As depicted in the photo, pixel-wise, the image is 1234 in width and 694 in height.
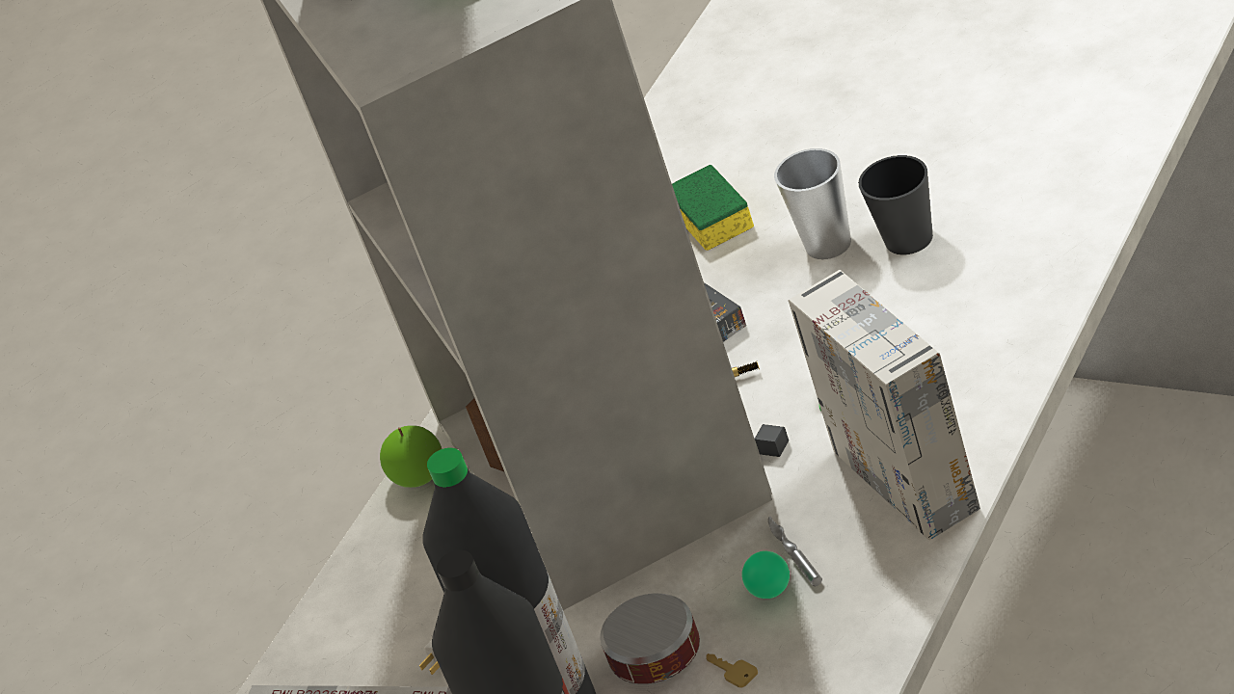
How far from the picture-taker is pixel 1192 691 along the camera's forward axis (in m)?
3.608

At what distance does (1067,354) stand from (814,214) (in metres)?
0.311

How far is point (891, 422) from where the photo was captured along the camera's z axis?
250.0 cm

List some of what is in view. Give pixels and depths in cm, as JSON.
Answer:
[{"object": "block", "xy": [771, 440], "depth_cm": 270.7}, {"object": "box", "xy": [885, 403], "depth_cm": 248.7}]

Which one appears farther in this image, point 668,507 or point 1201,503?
point 1201,503

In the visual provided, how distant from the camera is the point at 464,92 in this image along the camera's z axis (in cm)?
230.6

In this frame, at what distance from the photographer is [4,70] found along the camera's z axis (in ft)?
18.235

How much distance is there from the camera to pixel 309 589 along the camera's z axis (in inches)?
108.44

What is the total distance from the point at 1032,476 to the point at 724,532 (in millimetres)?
1394

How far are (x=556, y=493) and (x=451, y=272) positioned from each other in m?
0.271

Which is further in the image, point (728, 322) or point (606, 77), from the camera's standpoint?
point (728, 322)

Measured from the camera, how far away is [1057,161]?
2.940 meters

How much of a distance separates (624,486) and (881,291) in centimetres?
41.3

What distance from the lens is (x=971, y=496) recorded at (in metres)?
2.579

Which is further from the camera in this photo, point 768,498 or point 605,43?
point 768,498

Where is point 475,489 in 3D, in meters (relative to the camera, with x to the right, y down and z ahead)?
(-0.117, 0.117, 2.367)

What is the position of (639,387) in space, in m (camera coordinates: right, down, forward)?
(0.020, 0.036, 2.540)

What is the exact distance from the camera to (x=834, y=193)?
9.407 ft
